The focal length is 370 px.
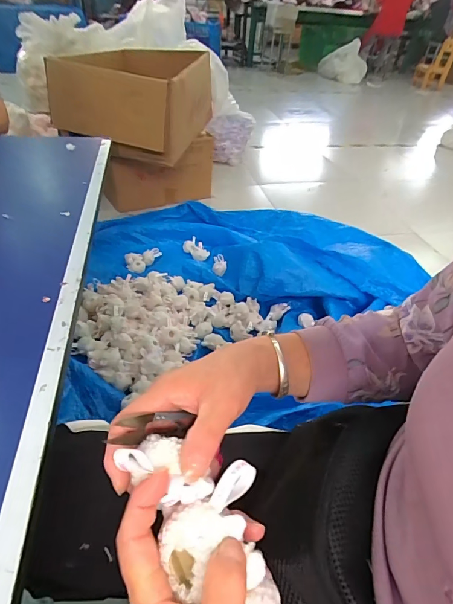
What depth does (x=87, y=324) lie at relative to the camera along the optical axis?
1019mm

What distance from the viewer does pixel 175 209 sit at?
1.602m

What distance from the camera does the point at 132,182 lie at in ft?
5.024

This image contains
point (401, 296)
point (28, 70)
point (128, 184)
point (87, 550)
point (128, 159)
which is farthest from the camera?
point (28, 70)

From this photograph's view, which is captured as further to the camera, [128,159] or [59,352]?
[128,159]

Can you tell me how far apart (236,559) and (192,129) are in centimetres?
155.9

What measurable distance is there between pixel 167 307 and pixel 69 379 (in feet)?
1.167

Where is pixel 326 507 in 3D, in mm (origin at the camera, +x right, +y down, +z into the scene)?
(72, 147, 263)

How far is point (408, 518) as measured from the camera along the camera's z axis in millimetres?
245

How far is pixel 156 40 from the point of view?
1.594m

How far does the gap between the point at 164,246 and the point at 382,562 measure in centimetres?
129.4

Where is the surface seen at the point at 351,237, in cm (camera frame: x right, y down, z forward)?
(48.0, -24.7, 140.7)

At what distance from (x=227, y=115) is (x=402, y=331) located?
1893 mm

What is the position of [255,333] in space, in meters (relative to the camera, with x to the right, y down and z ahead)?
(0.086, 0.096, 1.102)

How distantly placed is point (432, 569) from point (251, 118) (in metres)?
2.317

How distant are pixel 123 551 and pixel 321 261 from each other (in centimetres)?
113.8

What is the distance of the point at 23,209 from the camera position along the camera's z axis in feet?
2.454

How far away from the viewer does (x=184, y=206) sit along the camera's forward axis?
5.246 feet

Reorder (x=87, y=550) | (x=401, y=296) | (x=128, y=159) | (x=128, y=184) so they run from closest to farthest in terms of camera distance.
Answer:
(x=87, y=550), (x=401, y=296), (x=128, y=159), (x=128, y=184)

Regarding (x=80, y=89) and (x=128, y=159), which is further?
(x=128, y=159)

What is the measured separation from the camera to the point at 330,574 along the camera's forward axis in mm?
243

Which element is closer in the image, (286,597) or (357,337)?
(286,597)

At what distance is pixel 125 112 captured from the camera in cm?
121.5
